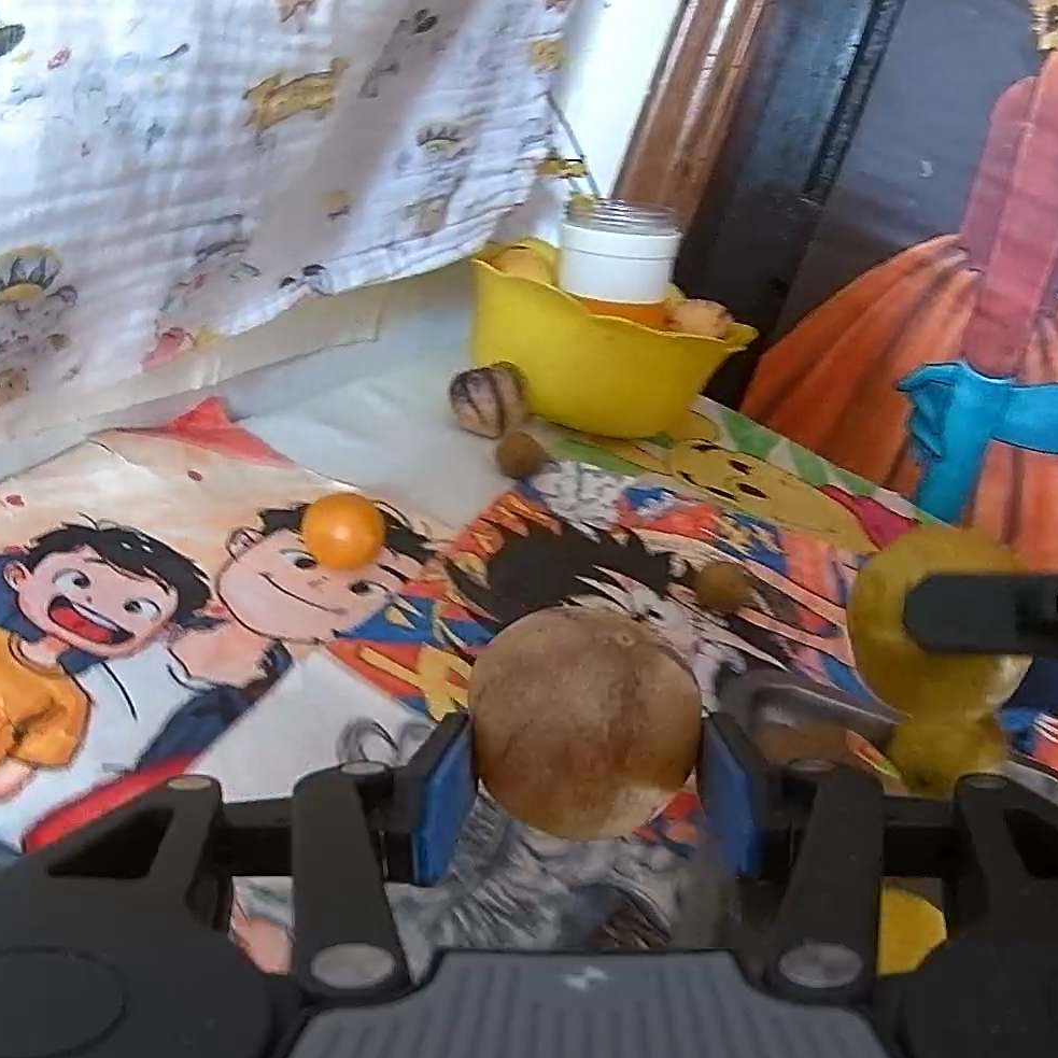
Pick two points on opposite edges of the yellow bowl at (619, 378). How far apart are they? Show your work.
Physical size ≈ 16.5 cm
Edges: (474, 331), (702, 388)
Apparent size = √((702 − 474)² + (388 − 331)²) = 235 px
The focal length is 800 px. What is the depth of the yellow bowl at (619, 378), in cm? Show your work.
Depth = focal length × physical size ÷ apparent size = 800 × 16.5 ÷ 235 = 56.2 cm
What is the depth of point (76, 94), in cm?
16.5
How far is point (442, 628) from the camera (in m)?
0.322
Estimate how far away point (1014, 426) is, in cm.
85.9
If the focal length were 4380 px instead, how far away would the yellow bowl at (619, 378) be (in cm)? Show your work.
Depth = focal length × physical size ÷ apparent size = 4380 × 16.5 ÷ 235 = 307.5 cm
